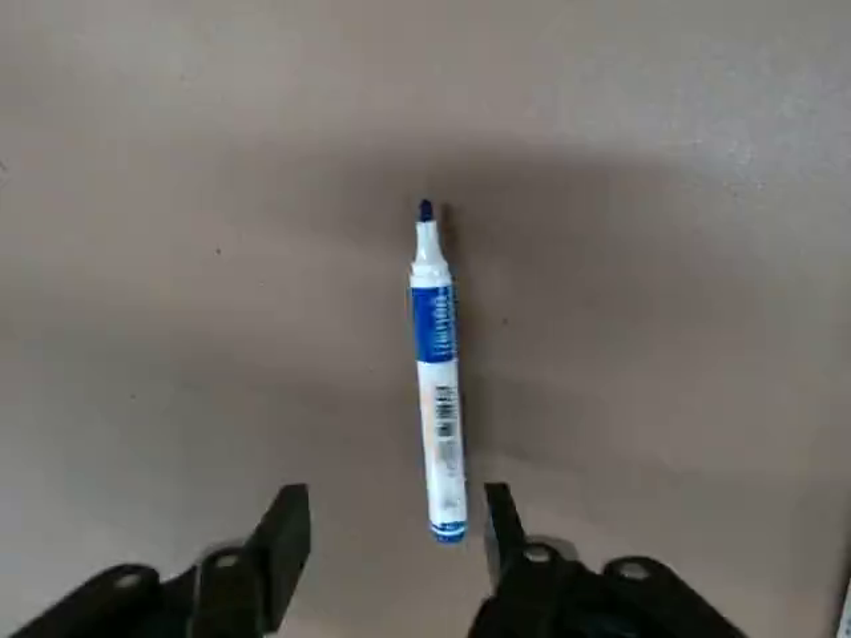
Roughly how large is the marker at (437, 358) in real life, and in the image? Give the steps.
Physical size ≈ 13.7 cm
Endpoints: (424, 199), (454, 542)
Size in the image = √((454 - 424)² + (542 - 199)²) = 344 px
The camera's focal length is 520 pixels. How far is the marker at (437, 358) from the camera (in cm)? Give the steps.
Distance from the camera = focal length · physical size / size in the image = 520 · 13.7 / 344 = 20.7 cm
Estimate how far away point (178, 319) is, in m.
0.237
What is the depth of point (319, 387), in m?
0.223
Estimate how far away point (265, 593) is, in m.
0.110
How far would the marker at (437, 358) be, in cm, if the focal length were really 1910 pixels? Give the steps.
Distance from the camera = focal length · physical size / size in the image = 1910 · 13.7 / 344 = 76.1 cm
